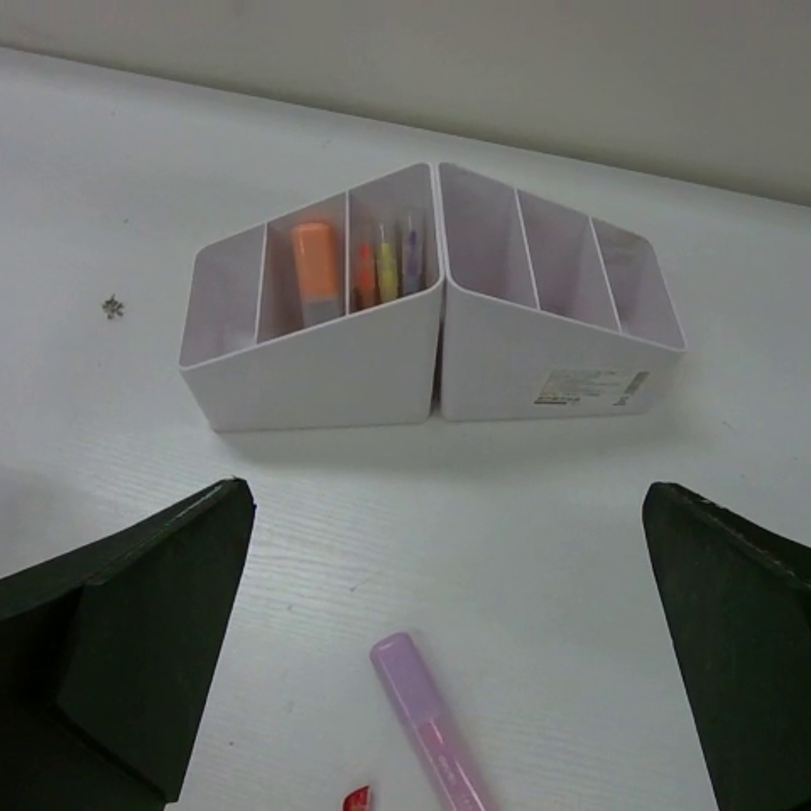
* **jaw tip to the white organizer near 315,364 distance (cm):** 22.9
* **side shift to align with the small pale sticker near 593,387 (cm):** right 9.1
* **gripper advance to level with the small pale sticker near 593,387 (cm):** 19.4
